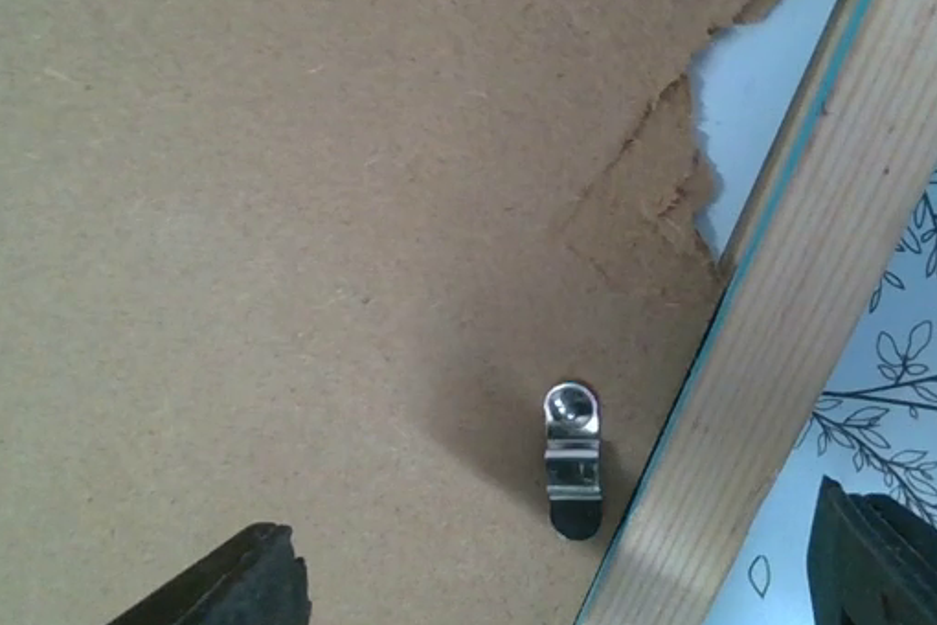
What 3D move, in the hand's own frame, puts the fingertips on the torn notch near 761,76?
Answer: To get to the torn notch near 761,76: 2.8 centimetres right, 5.1 centimetres up and 3.8 centimetres forward.
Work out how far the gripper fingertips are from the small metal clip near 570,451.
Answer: approx 2.3 centimetres
